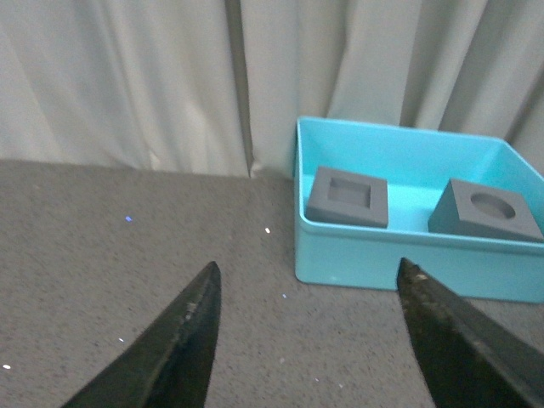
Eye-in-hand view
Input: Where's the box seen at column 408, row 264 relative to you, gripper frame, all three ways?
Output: right by 2.8 cm / up by 0.6 cm / back by 0.4 cm
